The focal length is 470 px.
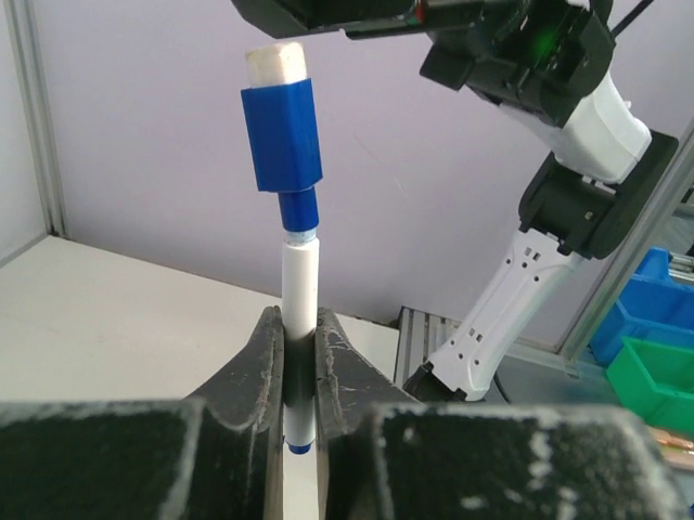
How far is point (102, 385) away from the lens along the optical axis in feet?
2.031

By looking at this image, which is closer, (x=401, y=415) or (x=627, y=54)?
(x=401, y=415)

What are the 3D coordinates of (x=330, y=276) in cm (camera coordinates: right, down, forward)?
(-3.4, 3.2, 89.1)

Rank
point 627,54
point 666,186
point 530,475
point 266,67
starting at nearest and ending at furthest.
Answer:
point 530,475 < point 266,67 < point 627,54 < point 666,186

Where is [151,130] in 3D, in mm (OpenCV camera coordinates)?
(-347, -229, 796)

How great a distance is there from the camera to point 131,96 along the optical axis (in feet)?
2.529

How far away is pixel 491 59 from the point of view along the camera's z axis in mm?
268

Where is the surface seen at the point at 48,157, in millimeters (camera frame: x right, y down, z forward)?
(-572, -196, 840)

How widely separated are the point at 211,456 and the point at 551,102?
30.0cm

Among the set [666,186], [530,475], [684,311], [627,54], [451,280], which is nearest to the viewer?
[530,475]

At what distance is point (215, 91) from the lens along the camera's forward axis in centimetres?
74.5

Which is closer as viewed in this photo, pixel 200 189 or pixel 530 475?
pixel 530 475

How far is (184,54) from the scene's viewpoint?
28.46 inches

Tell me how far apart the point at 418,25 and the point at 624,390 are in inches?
31.53

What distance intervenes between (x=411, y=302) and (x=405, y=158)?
280 millimetres

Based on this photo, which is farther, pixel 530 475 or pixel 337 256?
pixel 337 256

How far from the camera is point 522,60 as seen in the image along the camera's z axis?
26.4cm

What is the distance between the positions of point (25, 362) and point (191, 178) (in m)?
0.401

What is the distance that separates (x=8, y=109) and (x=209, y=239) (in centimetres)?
40.8

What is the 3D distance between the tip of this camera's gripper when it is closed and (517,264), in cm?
40.6

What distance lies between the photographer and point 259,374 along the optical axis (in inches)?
3.53

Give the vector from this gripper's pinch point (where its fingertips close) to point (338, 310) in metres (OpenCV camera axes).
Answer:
(-0.004, 0.082, 0.777)

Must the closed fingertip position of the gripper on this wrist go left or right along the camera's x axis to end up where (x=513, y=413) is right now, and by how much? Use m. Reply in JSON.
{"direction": "right", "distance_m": 0.027}

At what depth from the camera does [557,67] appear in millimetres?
263

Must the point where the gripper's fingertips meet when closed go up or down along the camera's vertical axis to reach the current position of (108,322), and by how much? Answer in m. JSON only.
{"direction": "down", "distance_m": 0.083}

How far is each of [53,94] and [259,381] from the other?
0.924 m

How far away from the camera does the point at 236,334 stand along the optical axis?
0.757 meters
